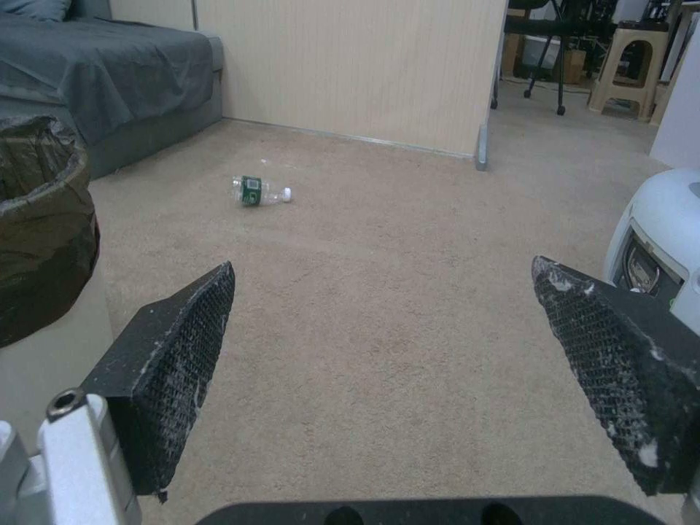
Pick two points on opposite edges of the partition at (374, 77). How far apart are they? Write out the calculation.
Actual size ≈ 111.8 cm
Opposite edges: (222, 77), (492, 77)
Size in the image = 492 - 222 = 270 px
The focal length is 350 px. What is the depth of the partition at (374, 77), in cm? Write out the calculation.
Distance from the camera = focal length * actual size / size in the image = 350 * 111.8 / 270 = 144.9 cm
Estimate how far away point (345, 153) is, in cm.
134.2
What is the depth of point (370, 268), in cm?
73.6
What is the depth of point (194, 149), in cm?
124.8
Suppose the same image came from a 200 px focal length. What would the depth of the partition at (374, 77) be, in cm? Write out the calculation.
Distance from the camera = focal length * actual size / size in the image = 200 * 111.8 / 270 = 82.8 cm
